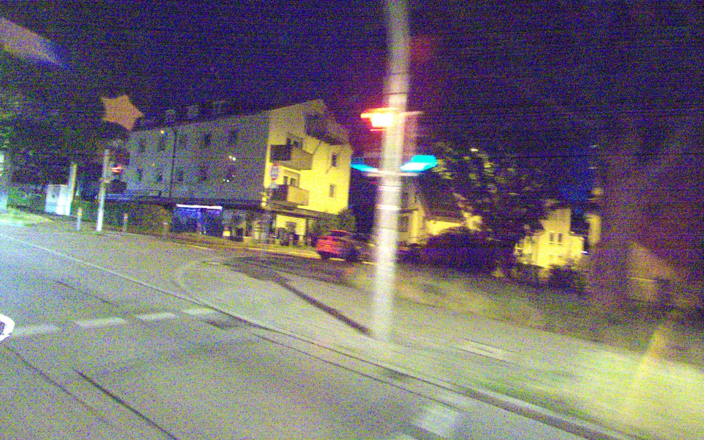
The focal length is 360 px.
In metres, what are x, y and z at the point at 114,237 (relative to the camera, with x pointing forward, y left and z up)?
(14.49, 9.57, -0.29)

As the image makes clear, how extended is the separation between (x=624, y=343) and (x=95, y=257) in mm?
11610

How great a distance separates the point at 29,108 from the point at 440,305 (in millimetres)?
17926

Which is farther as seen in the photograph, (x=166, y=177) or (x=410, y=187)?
(x=410, y=187)

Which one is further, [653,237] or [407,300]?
[653,237]

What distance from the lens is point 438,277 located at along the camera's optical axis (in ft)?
35.6

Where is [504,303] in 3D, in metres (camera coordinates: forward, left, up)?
(8.35, -3.48, -1.63)

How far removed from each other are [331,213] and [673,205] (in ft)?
63.0

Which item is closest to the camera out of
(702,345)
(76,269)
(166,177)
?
(702,345)

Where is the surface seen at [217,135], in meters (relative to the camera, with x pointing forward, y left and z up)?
(28.13, 10.55, 7.07)

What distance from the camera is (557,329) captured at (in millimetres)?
6848

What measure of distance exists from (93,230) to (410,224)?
29367 mm

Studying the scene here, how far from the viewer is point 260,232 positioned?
26.2m

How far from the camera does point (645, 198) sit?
26.1 ft

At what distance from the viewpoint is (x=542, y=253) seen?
4133cm

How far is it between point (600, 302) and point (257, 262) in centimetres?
906

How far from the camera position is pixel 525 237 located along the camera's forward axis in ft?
59.9

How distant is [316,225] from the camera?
26.9m

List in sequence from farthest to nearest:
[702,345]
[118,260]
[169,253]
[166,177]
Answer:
[166,177]
[169,253]
[118,260]
[702,345]

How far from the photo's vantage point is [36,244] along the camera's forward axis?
33.1ft

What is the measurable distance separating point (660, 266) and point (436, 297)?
1375 cm

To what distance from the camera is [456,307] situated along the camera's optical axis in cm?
781

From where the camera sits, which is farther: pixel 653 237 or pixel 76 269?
pixel 653 237
